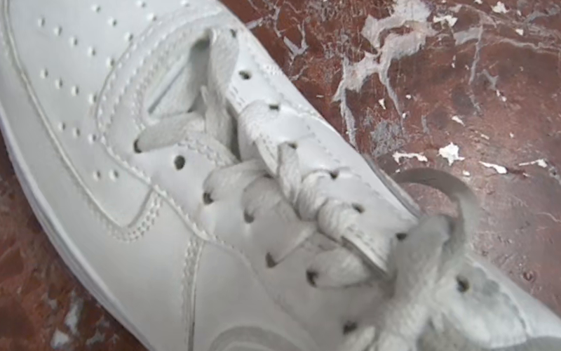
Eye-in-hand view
Operator: Where along the depth axis is pixel (x=218, y=135), counting from the camera? Use metres. Tell me briefly.
Robot: Somewhere near 0.137 m.
Operator: Where along the depth axis is pixel (x=510, y=268), counting from the camera? Use metres. Tell me briefly.
Robot: Somewhere near 0.214 m.
Operator: Where along the depth axis is pixel (x=140, y=288), counting from the camera? Use metres. Tell me briefly.
Robot: Somewhere near 0.140 m.
